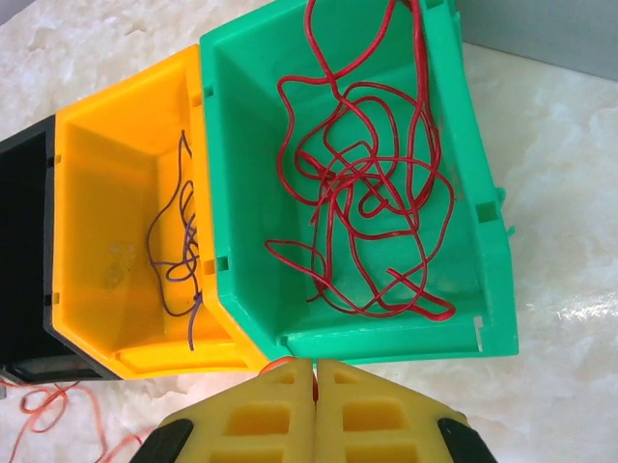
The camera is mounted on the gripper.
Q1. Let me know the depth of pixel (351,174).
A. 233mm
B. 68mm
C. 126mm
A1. A.

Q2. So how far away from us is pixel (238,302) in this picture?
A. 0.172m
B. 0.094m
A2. A.

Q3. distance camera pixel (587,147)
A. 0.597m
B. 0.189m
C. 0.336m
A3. B.

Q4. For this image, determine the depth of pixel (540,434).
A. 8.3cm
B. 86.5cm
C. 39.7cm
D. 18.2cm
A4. D.

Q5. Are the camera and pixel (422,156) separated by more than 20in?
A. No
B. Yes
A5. A.

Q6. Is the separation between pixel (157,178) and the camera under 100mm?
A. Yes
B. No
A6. B.

